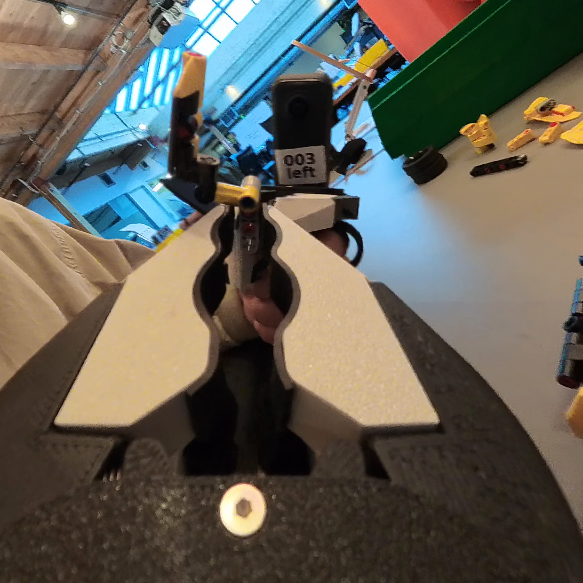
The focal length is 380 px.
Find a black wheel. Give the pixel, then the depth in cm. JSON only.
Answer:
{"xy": [424, 166], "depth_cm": 45.6}

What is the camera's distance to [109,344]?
76 millimetres

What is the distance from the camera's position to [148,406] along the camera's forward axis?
0.067 m

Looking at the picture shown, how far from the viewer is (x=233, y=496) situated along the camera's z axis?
55 millimetres

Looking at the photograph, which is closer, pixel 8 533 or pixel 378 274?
pixel 8 533

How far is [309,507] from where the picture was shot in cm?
5.4

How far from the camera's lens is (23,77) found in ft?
12.537

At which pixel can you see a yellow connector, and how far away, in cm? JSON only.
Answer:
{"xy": [241, 190], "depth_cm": 13.3}

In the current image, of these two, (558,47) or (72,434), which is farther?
(558,47)

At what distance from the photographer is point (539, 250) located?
0.256 metres

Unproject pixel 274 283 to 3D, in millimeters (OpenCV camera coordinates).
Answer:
(-6, -3, 106)

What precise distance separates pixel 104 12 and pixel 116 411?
5750 mm

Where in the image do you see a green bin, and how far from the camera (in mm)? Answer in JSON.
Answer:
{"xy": [507, 61], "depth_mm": 459}

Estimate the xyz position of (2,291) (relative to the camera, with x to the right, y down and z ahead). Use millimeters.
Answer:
(-253, -1, 304)

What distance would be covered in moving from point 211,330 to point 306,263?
0.034 m

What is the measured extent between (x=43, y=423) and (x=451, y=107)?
0.562m

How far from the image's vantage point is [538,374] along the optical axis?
19.6 cm

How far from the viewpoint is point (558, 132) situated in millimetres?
347

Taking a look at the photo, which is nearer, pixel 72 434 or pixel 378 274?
pixel 72 434

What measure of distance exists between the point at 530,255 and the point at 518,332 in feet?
0.219
